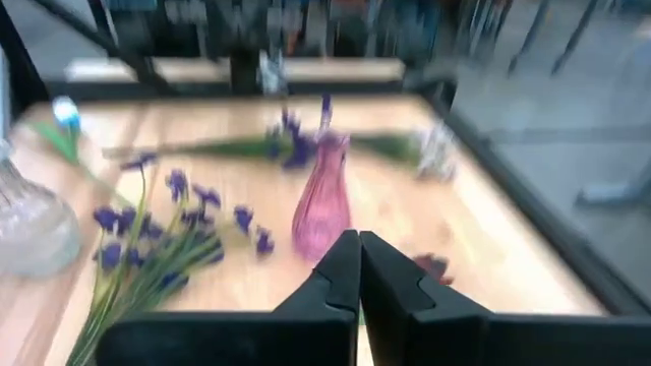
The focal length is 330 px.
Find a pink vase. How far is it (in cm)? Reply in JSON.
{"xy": [321, 215], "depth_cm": 33.0}
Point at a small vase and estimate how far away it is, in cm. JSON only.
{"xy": [39, 227], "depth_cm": 29.4}
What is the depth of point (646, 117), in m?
2.778
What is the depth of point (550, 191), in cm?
193.0
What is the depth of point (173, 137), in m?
0.519
